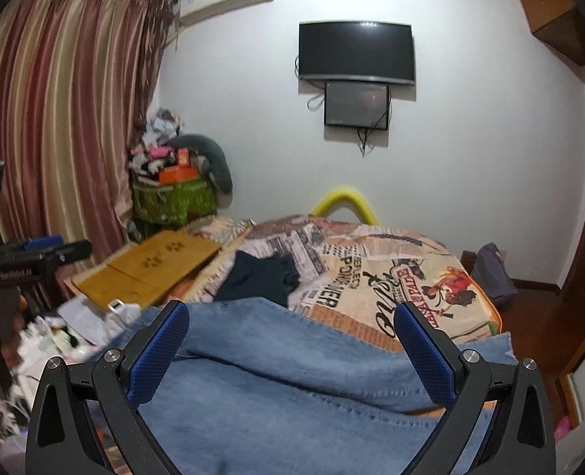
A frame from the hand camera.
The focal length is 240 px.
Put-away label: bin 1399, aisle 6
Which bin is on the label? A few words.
Bin 1399
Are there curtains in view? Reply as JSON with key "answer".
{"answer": "yes"}
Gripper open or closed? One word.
Open
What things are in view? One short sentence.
There is a bed with a patterned cover and blue sheet, a dark garment, a wooden board, curtains, a wall-mounted screen and a pile of items.
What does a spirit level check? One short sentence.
It checks whether a surface is level or plumb.
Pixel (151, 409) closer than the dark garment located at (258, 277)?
Yes.
